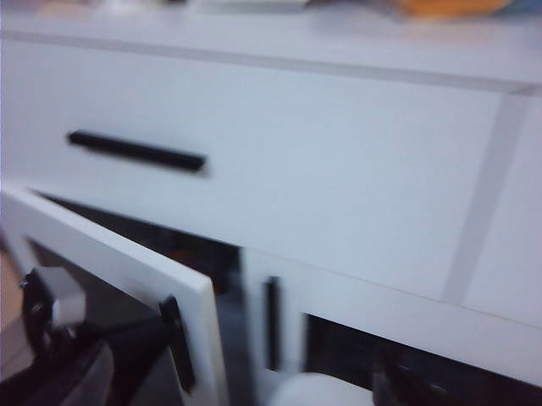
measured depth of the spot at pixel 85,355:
85 mm
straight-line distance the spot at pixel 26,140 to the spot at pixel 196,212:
218 mm
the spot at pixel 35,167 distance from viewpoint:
452 mm
